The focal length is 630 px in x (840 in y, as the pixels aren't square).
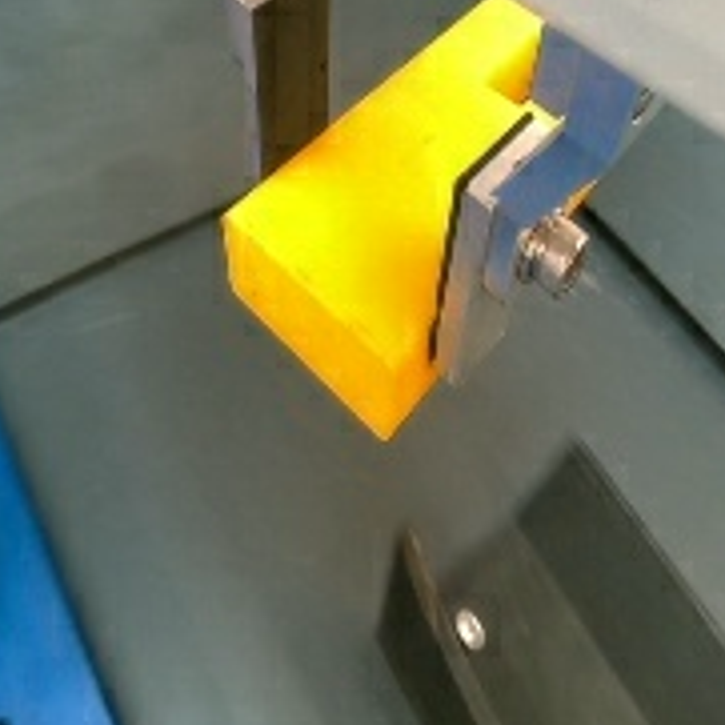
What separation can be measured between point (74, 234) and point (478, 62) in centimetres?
24.0

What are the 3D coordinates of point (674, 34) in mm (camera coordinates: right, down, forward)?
(31, -24, 63)

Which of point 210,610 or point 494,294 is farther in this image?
point 210,610

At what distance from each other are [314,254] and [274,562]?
6.32 inches

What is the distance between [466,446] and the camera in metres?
0.316

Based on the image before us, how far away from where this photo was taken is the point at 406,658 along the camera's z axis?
24.1cm

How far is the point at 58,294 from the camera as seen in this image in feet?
1.108

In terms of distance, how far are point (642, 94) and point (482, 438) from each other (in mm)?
231

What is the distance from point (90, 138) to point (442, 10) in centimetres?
23.5

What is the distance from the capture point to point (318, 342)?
14.6 cm

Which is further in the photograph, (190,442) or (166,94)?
(166,94)

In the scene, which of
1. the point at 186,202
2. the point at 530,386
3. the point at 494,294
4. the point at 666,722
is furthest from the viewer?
the point at 186,202

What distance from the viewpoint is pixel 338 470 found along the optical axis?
0.303 meters

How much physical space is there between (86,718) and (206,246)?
0.217 meters

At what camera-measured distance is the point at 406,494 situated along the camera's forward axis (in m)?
0.301

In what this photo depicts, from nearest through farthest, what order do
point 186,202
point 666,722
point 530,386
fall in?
point 666,722, point 530,386, point 186,202

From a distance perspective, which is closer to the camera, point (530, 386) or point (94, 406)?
point (94, 406)

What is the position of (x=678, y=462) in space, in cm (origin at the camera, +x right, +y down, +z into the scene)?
(15.9, 3.8, 32.3)

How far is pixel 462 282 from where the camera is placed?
11.9 centimetres

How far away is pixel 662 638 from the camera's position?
25.3 cm

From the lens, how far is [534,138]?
11.5 cm

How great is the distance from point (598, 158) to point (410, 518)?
208mm

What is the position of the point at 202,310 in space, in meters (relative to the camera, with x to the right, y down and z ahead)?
(-0.088, -0.021, 0.341)
